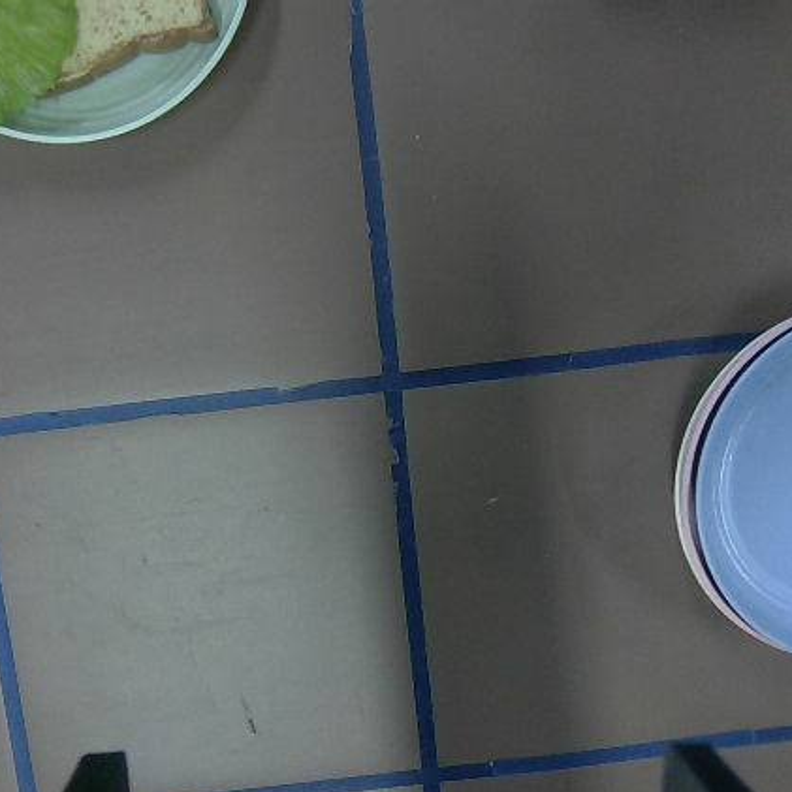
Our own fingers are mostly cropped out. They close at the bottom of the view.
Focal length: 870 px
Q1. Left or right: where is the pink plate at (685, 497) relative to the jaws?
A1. right

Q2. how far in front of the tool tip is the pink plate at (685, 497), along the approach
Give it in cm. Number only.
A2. 32.3

